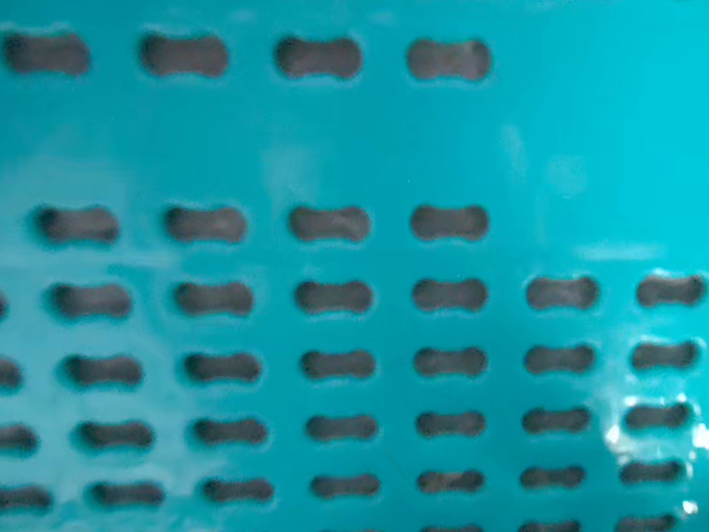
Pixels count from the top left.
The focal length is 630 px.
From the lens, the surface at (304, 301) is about 87mm away.
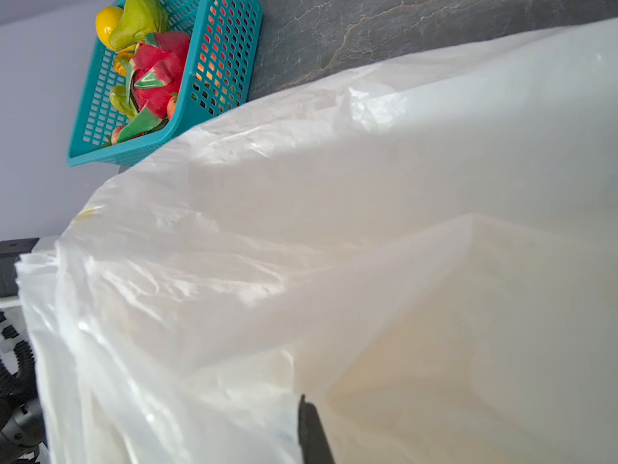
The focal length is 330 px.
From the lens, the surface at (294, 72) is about 387mm away.
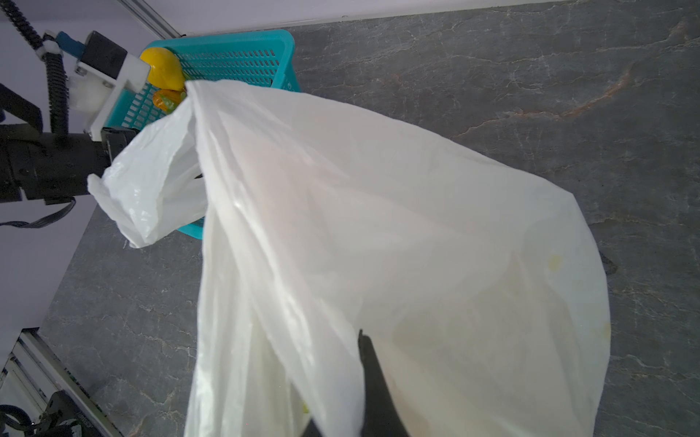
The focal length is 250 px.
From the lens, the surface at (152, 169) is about 172mm away.
